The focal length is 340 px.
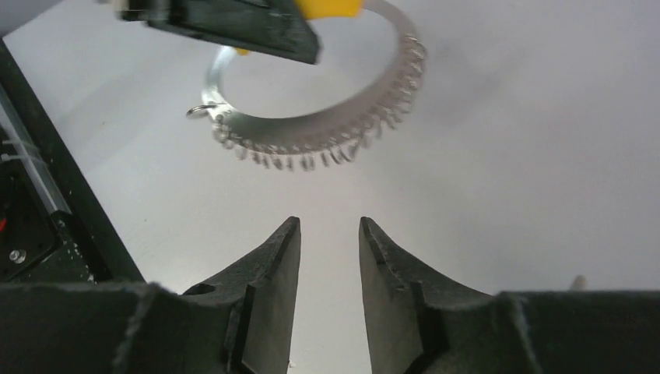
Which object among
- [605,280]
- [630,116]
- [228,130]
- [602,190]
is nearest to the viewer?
[228,130]

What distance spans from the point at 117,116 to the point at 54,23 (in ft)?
0.671

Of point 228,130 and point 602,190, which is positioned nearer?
point 228,130

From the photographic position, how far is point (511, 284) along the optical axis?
0.303 m

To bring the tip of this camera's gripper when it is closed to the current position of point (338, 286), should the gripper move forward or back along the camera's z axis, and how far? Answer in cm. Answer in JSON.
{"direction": "forward", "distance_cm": 16.7}

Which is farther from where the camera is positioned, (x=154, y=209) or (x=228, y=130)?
(x=154, y=209)

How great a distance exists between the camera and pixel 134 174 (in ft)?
1.234

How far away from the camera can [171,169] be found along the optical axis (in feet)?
1.227

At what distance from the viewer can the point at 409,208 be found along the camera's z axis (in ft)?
1.100

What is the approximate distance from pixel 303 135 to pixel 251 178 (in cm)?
17.2

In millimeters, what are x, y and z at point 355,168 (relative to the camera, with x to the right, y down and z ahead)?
(23, -20, 354)

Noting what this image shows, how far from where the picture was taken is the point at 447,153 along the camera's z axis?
0.351 m

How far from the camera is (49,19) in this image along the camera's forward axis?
471mm

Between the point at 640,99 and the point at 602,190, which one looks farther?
the point at 640,99

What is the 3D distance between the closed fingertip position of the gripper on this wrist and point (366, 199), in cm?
19.6

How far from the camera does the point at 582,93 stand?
0.360 meters

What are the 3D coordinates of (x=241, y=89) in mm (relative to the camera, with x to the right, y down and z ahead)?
(-110, -118, 401)

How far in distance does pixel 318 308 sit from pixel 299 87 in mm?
246

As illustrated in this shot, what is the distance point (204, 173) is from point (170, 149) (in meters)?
0.055

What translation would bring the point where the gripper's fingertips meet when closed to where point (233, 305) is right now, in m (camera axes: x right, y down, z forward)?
(-0.014, 0.002, -0.096)

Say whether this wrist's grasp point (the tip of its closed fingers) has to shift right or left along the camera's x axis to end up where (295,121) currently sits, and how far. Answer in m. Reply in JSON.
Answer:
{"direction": "left", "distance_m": 0.021}

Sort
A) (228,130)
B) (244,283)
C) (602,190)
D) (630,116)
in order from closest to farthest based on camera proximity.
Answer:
(244,283)
(228,130)
(602,190)
(630,116)

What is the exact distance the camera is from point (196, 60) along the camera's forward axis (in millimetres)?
422

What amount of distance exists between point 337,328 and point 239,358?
0.871 feet

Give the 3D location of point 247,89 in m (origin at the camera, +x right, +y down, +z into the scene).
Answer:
(-0.103, -0.116, 0.400)

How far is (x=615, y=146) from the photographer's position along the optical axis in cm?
33.7

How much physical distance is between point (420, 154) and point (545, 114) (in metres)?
0.143
